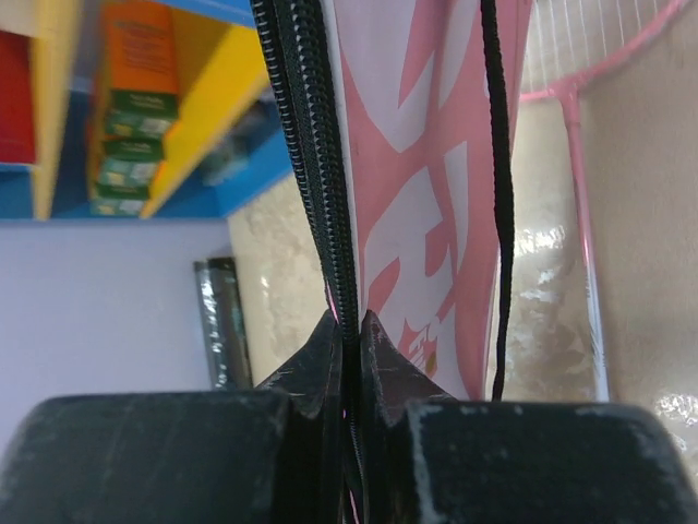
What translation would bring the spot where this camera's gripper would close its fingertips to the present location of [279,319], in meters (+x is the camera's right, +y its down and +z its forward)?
(-0.113, 0.056, 0.481)

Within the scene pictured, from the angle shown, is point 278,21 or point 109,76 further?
point 109,76

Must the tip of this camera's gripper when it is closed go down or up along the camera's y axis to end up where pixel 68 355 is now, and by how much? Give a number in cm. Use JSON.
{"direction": "down", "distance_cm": 10.8}

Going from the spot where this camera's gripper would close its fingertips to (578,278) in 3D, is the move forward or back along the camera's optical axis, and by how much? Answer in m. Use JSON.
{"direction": "forward", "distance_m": 0.139}

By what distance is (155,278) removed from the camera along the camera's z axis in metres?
0.71

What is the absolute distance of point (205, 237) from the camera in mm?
771

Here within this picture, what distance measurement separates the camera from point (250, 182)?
645 mm

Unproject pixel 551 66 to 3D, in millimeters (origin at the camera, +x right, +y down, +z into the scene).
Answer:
(128, -134, 282)

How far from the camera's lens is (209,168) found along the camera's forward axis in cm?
68.4

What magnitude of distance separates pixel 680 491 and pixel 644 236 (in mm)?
273

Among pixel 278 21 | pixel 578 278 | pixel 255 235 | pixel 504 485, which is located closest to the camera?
pixel 504 485

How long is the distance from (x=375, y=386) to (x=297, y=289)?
20.05 inches

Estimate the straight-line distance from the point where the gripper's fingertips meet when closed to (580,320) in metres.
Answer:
0.21

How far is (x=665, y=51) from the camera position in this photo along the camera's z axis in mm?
238

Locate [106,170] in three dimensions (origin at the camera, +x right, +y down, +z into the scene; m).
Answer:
(-0.305, -0.119, 0.516)

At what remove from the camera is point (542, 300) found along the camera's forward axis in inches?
12.18

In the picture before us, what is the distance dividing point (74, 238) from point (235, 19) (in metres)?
0.54

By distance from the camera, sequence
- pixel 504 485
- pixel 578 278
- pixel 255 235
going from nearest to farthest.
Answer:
pixel 504 485
pixel 578 278
pixel 255 235

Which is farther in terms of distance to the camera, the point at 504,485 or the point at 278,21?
the point at 278,21

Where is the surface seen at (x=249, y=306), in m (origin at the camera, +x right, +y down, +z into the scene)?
(-0.179, 0.062, 0.709)

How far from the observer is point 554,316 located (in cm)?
30.3

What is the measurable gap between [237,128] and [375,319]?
0.54 meters

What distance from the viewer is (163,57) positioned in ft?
1.53

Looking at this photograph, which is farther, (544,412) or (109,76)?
(109,76)

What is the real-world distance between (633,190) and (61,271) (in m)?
0.71

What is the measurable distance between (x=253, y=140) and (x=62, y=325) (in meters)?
0.39

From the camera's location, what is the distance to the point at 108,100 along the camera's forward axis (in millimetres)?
444
